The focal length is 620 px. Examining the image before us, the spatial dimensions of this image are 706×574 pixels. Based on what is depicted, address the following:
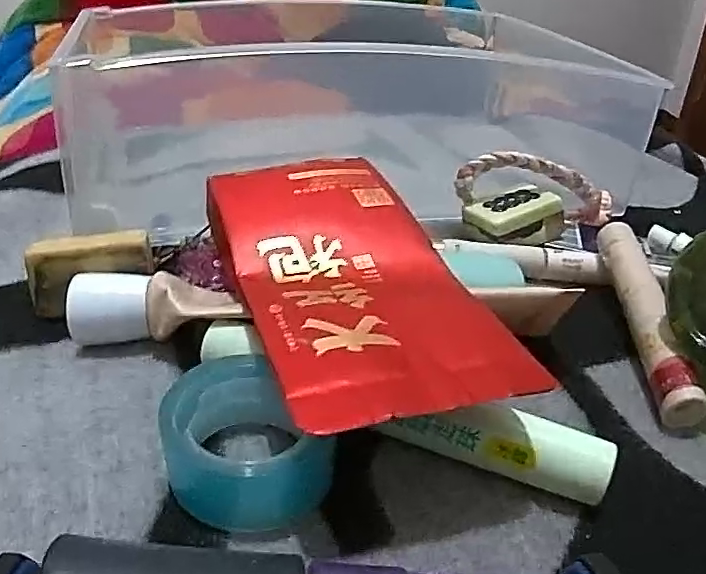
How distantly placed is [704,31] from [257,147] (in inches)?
100.65

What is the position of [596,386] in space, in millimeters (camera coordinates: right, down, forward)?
(72, 27, 170)

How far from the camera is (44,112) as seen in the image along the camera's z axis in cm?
51.0

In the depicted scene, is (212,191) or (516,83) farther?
(516,83)

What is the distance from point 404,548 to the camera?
0.119m

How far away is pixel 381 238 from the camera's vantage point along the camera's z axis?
16.9cm

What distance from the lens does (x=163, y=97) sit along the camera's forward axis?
186 millimetres

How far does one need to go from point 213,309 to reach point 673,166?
33.6 cm

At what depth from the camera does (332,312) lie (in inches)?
5.43

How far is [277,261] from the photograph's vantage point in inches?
6.38

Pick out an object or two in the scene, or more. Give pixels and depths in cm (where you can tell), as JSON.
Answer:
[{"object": "pale green tube", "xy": [513, 456], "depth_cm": 13.1}, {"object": "translucent teal tape roll", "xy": [247, 456]}, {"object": "clear rectangular plastic bin", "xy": [353, 120]}]

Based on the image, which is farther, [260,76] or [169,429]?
[260,76]

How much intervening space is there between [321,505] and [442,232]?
0.144 meters

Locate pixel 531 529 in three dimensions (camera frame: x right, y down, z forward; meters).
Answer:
(0.041, 0.052, 0.125)

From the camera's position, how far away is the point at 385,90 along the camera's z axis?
212 mm

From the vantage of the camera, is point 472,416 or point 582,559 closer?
point 582,559

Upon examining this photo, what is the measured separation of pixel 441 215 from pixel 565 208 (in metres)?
0.054

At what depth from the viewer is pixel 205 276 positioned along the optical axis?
0.195 meters
